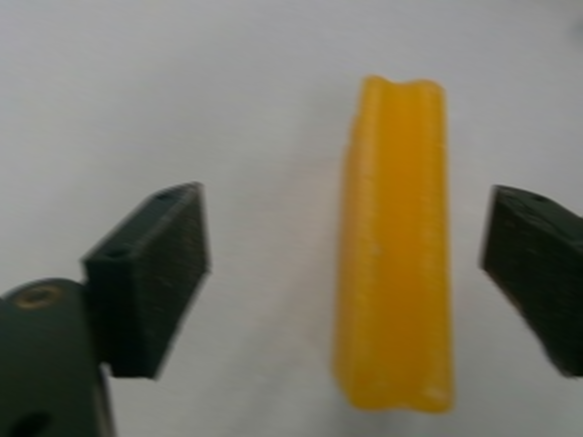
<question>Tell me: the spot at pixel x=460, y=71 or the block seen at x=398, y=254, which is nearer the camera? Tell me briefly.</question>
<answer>The block seen at x=398, y=254, it seems.</answer>
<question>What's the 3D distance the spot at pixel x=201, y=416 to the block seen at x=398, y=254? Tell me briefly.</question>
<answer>Just about 0.111 meters.</answer>
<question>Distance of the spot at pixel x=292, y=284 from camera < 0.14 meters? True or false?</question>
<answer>False</answer>
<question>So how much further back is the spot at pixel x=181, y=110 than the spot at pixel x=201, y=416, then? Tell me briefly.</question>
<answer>Looks like 0.041 meters.</answer>
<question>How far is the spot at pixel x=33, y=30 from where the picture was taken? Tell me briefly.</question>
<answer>0.226 meters.</answer>
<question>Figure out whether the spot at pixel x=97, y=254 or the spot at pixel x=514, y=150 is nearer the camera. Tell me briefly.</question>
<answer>Should be the spot at pixel x=97, y=254.</answer>
